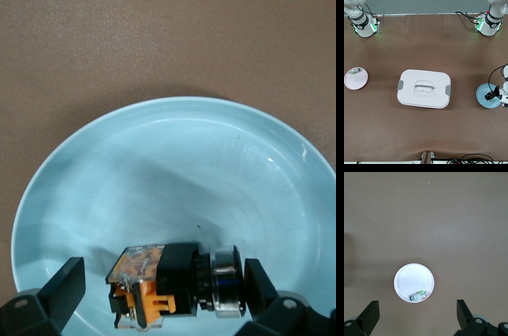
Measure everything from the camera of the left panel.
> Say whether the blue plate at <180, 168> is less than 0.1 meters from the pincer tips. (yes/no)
yes
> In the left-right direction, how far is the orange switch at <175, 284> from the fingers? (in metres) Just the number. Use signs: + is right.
0.007
